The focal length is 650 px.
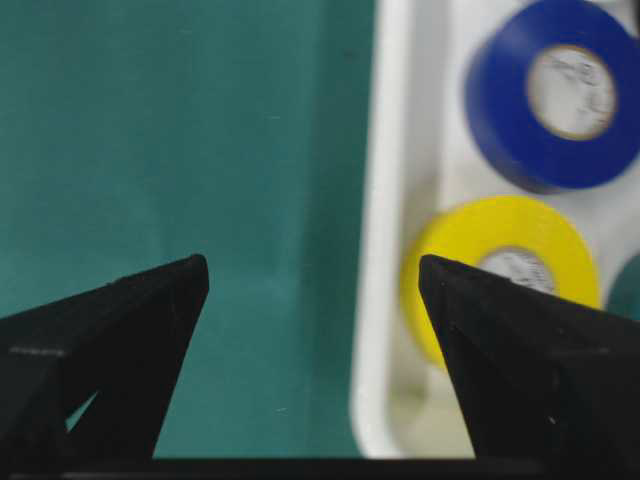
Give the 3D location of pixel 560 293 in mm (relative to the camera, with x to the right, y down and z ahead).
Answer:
(92, 16, 243)

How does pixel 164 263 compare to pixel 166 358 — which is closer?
pixel 166 358

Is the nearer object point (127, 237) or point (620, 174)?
point (127, 237)

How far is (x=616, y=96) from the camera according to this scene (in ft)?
0.826

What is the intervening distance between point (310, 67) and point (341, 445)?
0.143 meters

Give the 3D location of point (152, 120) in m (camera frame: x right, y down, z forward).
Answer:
(-0.058, -0.046, 0.232)

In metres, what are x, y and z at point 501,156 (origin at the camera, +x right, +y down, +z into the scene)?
(0.070, -0.035, 0.246)

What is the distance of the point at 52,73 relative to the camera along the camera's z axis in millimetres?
225

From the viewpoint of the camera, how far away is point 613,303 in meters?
0.261

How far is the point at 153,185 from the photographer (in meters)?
0.231

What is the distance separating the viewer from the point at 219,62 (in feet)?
0.782

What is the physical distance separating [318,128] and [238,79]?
0.035 meters

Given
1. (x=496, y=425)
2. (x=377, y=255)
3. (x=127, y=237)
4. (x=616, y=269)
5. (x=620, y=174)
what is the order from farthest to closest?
(x=616, y=269)
(x=620, y=174)
(x=127, y=237)
(x=377, y=255)
(x=496, y=425)

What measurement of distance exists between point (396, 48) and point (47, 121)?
0.121 metres

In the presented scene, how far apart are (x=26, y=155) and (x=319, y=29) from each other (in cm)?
11.6

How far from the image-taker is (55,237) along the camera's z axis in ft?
0.731

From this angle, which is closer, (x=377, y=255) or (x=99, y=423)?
(x=99, y=423)

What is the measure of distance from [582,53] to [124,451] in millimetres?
222

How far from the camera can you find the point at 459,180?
10.09 inches

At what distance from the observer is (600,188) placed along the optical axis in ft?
0.890

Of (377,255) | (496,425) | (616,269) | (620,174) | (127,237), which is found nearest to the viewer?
(496,425)

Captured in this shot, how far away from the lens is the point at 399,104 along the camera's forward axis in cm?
20.8

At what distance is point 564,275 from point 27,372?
20.7 centimetres
